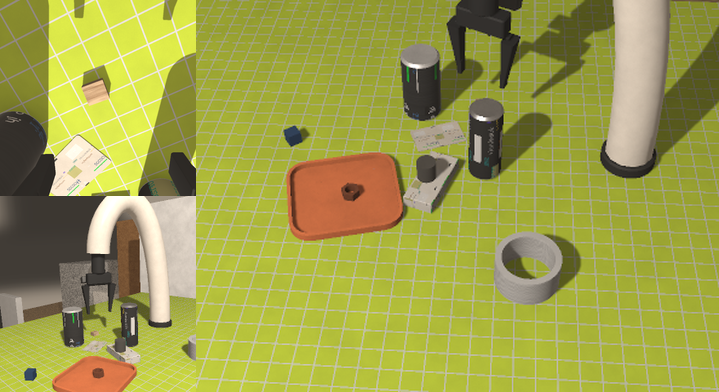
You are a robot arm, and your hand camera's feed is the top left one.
Query: Would the gripper have to move left or right to meet the card?
Result: Confirmed: left.
Query: how far the can located at column 6, row 152 from gripper fingers
A rough figure will do.
Result: roughly 8 centimeters
Query: Would the gripper have to move left or right to meet the block?
Result: Left!
Query: How far forward is the card, measured from the fingertips along where the gripper points? A rough figure will do.
Result: 9 centimeters in the pointing direction.
